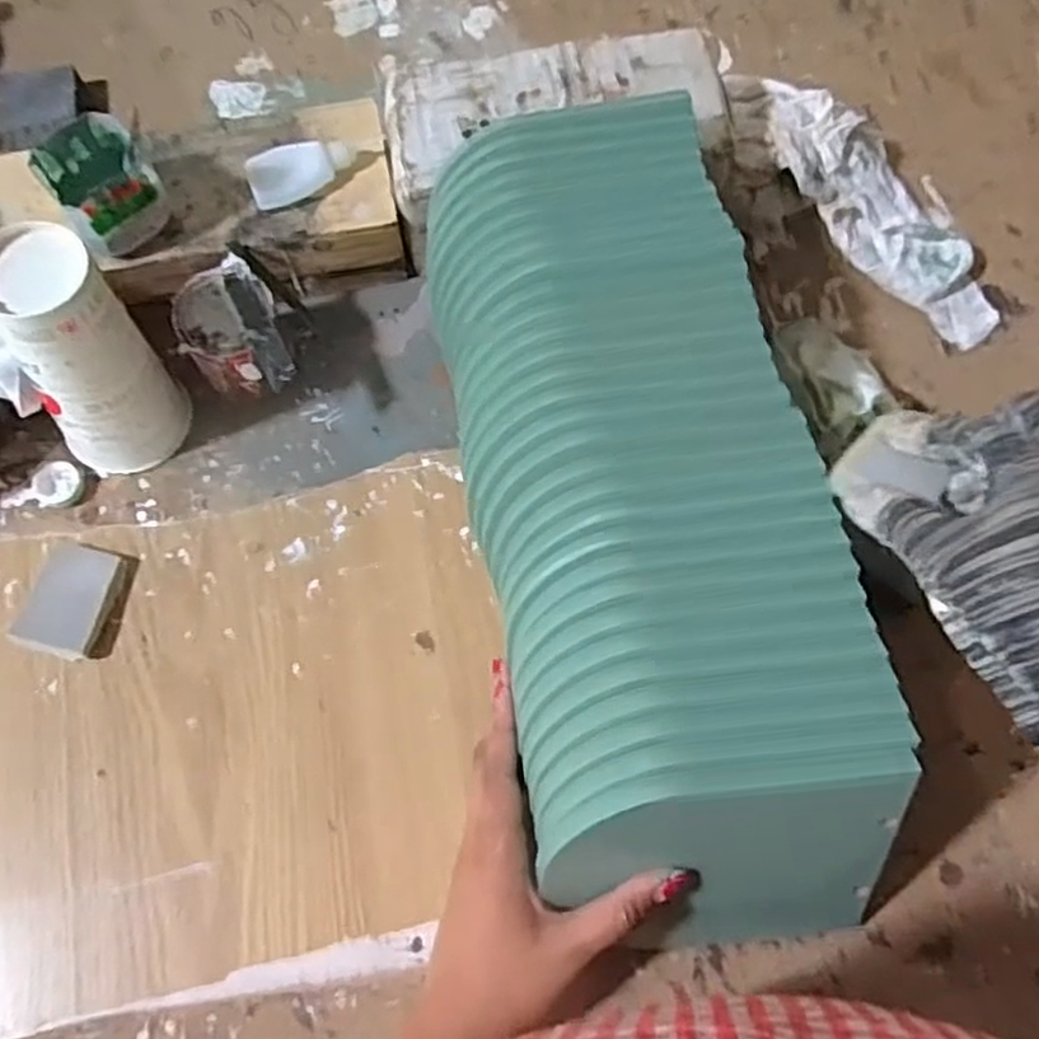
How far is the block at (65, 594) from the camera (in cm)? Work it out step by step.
Endpoints: (89, 544), (56, 656)
Actual size ~ 7.3 cm
Size in pixels = sqrt((89 - 56)**2 + (656 - 544)**2) = 117 px
Focal length ~ 900 px
Depth = focal length * actual size / size in pixels = 900 * 7.3 / 117 = 56.2 cm
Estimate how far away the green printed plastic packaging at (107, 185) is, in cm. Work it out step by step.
Endpoints: (64, 127), (149, 242)
Actual size ~ 9.1 cm
Size in pixels = sqrt((149 - 64)**2 + (242 - 127)**2) = 143 px
Depth = focal length * actual size / size in pixels = 900 * 9.1 / 143 = 57.3 cm
